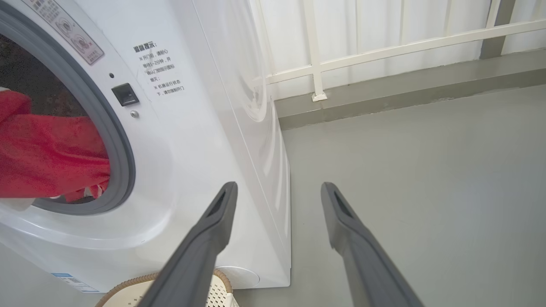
| the surface at (146, 73) depth value | 0.194 m |
| the surface at (146, 73) to the surface at (291, 212) dist | 0.516 m |
| depth diff the surface at (291, 212) - the surface at (252, 152) | 0.298 m |
| camera range gap the surface at (379, 137) over the surface at (125, 140) | 0.542 m |
